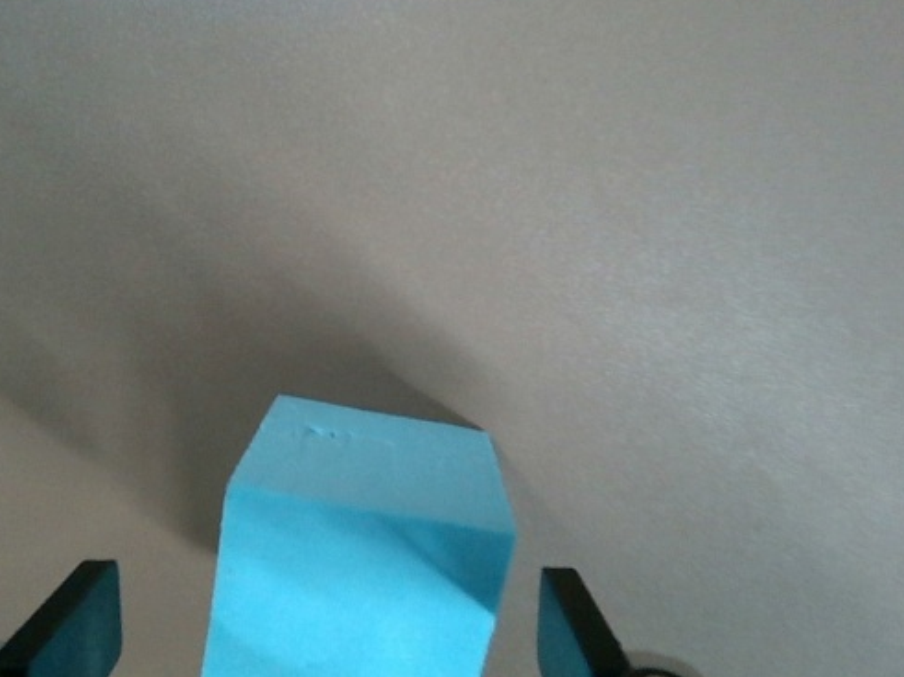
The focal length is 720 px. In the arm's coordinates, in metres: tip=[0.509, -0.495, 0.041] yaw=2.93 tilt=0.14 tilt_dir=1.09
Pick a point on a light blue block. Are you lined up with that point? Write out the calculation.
Light blue block: at (354, 602)
Where the gripper would land: (331, 603)
Error right in the image ≈ 0.006 m
Error up in the image ≈ 0.009 m
Image right, in the arm's axes = (cos(yaw), sin(yaw)) = (cos(2.93), sin(2.93)) = (-0.978, 0.210)
Image up, in the arm's axes = (-sin(yaw), cos(yaw)) = (-0.210, -0.978)
Move = error right × image right + error up × image up = 0.006 × (-0.978, 0.210) + 0.009 × (-0.210, -0.978) = (-0.008, -0.008) m
New position = tip + move = (0.509, -0.495) + (-0.008, -0.008) = (0.501, -0.503) m
Distance to move = √((-0.008)² + (-0.008)²) = 0.011 m
Lined up (within 0.02 m)? 0.011 < 0.02, so yes
